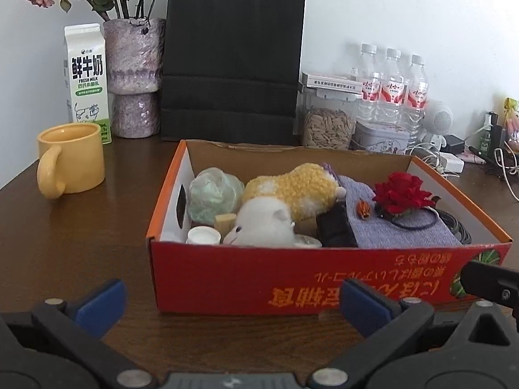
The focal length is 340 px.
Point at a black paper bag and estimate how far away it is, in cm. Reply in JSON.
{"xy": [233, 61], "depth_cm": 57.5}
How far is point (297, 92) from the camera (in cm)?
59.0
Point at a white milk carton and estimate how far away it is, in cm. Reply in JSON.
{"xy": [85, 83], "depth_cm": 53.8}
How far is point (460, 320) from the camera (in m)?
0.076
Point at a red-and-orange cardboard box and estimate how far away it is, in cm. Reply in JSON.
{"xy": [325, 280], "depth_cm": 23.4}
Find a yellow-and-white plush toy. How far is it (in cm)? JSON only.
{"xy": [294, 191], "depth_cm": 32.5}
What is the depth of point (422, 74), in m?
0.629
